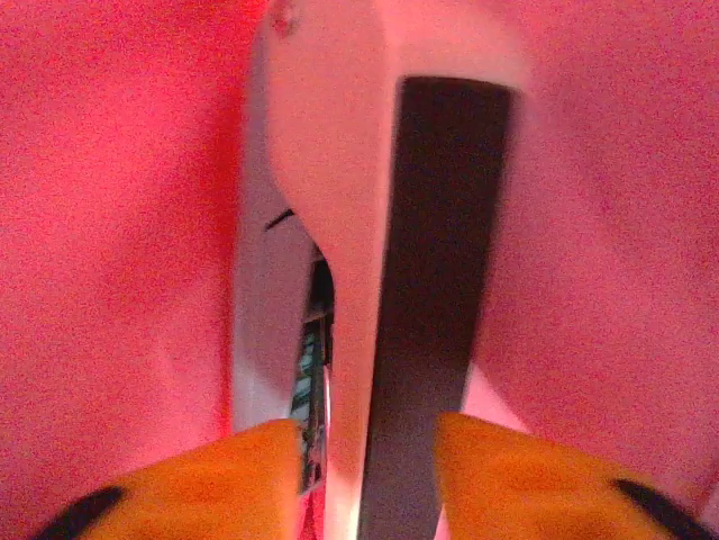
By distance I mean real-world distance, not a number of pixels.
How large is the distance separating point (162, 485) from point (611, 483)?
2.61 inches

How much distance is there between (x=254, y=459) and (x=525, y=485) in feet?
0.148

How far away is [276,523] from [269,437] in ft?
0.047

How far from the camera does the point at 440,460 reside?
0.090 m

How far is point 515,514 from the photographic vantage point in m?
0.056

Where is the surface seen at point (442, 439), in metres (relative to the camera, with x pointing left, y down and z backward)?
(-0.016, 0.033, -0.086)

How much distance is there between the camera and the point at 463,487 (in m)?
0.072

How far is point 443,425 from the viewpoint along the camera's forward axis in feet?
0.284

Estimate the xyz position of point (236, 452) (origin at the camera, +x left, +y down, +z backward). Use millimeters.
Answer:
(21, 31, -75)

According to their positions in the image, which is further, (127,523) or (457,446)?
(457,446)

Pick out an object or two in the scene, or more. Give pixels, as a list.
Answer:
- dark band (440, 248)

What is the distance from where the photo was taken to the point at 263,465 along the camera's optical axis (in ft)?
0.233

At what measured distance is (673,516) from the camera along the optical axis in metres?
0.055

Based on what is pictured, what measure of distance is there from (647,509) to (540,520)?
0.044ft

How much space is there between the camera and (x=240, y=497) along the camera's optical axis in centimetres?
6.2

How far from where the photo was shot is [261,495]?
6.6 centimetres
